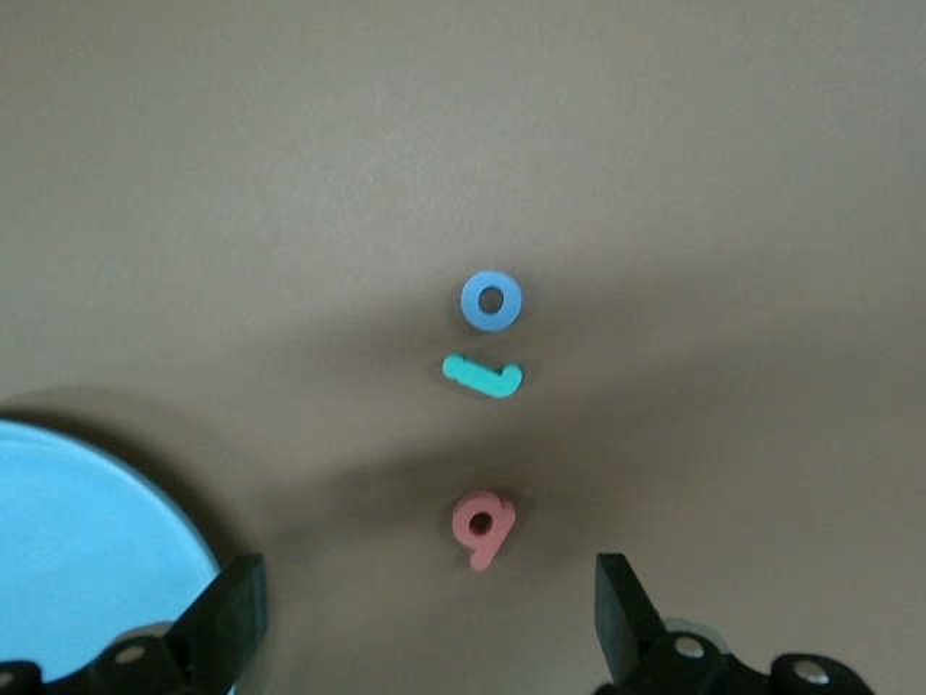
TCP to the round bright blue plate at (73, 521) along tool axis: 3.0 inches
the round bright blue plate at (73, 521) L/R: left
